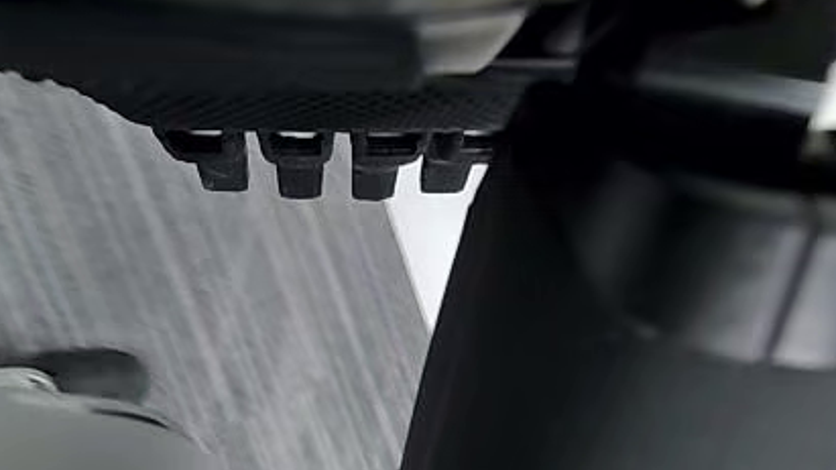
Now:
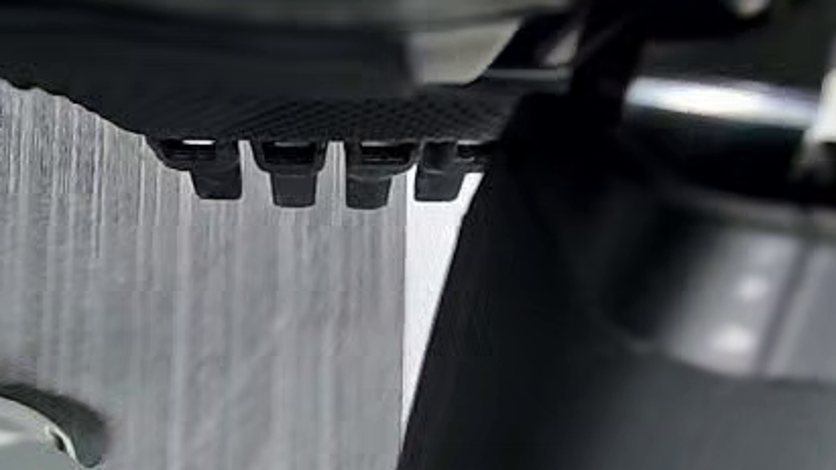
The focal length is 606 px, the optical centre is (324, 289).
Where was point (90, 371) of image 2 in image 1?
[99, 318]
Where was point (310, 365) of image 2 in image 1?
[299, 235]
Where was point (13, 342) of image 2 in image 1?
[16, 320]
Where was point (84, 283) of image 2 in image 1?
[55, 240]
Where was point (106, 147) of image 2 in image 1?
[12, 95]
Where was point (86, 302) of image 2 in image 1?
[65, 257]
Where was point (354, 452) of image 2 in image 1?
[369, 298]
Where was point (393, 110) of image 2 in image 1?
on the gripper
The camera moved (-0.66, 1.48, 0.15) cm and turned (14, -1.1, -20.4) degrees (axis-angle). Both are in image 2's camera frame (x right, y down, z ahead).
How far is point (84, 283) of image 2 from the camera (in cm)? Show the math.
Same point in image 1: (55, 240)
Lens distortion: small
Corrected for the turn = (55, 240) rotated by (-14, 1.1, 20.4) degrees = (78, 298)
Disparity in y = 298 - 283 = 15 px
Pixels from centre = 298 - 289 = 9 px
Depth = (focal length * move down - pixels from centre * move ahead) / disparity = (606 * 1.48 - 9 * 0.15) / 15 = (896.88 - 1.35) / 15 = 895.53 / 15 = 59.7 cm
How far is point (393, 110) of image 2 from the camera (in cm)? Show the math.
Same point in image 1: it moves with the camera, so can't triangulate
Depth: about 6.9 cm
